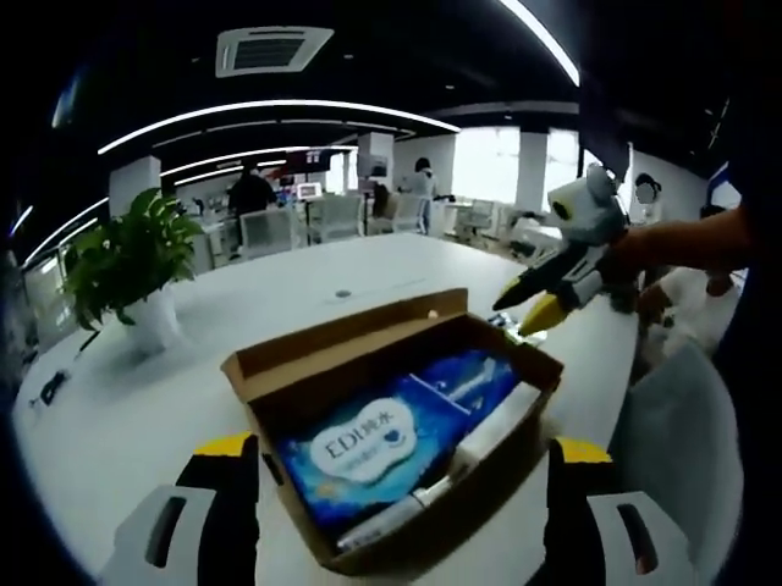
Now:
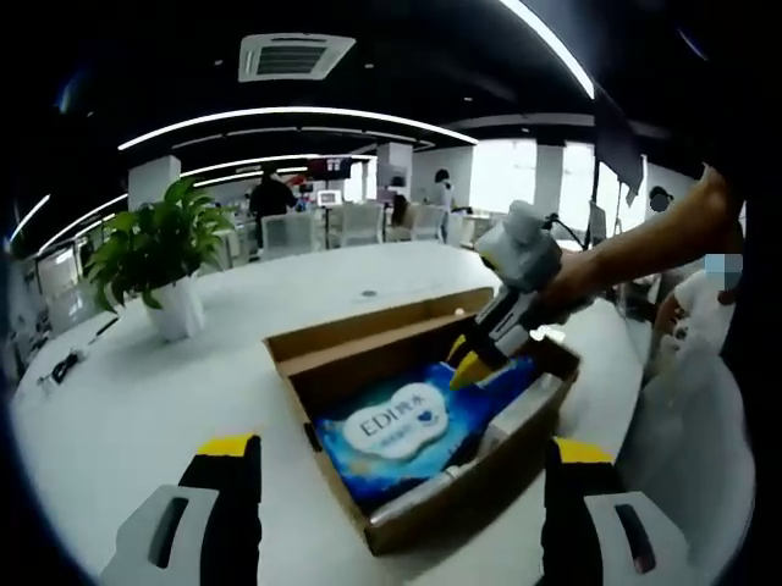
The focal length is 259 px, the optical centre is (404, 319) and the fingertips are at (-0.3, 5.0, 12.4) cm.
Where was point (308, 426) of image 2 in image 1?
[267, 456]
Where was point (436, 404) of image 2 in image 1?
[404, 421]
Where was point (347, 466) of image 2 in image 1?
[313, 489]
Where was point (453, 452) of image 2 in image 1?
[421, 474]
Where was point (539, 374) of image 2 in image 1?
[516, 384]
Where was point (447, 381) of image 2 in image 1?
[417, 395]
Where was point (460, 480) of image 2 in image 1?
[427, 503]
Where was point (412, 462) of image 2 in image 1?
[378, 485]
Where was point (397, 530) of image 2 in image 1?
[360, 558]
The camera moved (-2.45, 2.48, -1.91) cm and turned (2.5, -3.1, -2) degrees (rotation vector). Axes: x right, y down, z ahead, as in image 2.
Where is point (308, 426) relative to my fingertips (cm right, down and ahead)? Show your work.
Same point in image 1: (267, 456)
Lens distortion: too large to triangulate
Depth by eye ≈ 17.0 cm
Right of the camera ≈ -7.1 cm
Down from the camera ≈ 7.9 cm
From the fingertips = (right, down, depth) - fingertips = (-7.1, 7.9, 17.0) - (-0.3, 5.0, 12.4) = (-6.8, 2.9, 4.6) cm
Would the fingertips close on that exact spot? no
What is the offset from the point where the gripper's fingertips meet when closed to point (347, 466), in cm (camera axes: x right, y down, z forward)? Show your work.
Same point in image 1: (313, 489)
Lens distortion: too large to triangulate
Depth by eye ≈ 19.4 cm
Right of the camera ≈ -4.9 cm
Down from the camera ≈ 12.7 cm
From the fingertips = (right, down, depth) - fingertips = (-4.9, 12.7, 19.4) - (-0.3, 5.0, 12.4) = (-4.6, 7.7, 7.0) cm
Would the fingertips close on that exact spot? no
